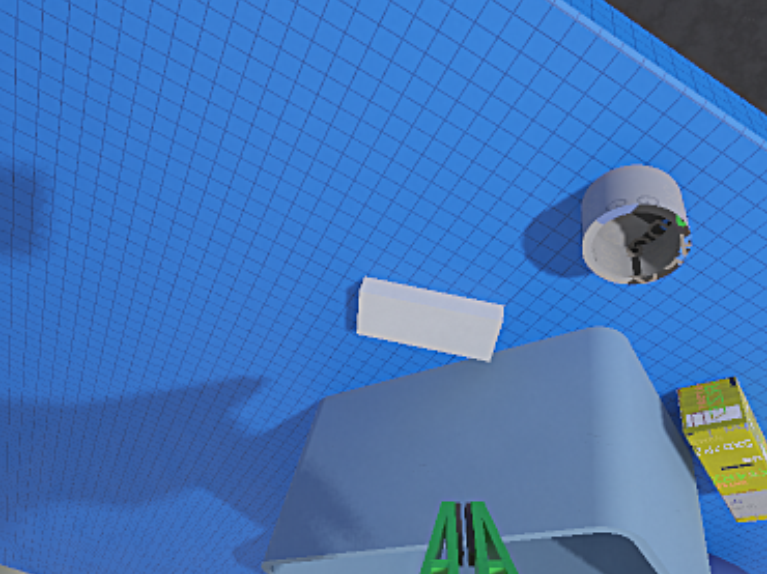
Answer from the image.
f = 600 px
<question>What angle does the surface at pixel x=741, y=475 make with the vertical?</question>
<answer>90°</answer>
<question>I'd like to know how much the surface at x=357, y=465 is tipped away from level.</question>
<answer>90°</answer>
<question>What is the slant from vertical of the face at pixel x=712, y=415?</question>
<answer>0°</answer>
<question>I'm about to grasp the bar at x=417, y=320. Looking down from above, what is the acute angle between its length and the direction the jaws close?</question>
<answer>7°</answer>
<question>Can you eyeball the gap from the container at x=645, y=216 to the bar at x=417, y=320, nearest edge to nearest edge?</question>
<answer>2 in</answer>
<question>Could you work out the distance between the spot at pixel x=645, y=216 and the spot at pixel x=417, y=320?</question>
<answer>4 in</answer>
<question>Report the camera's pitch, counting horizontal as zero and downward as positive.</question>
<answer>44°</answer>
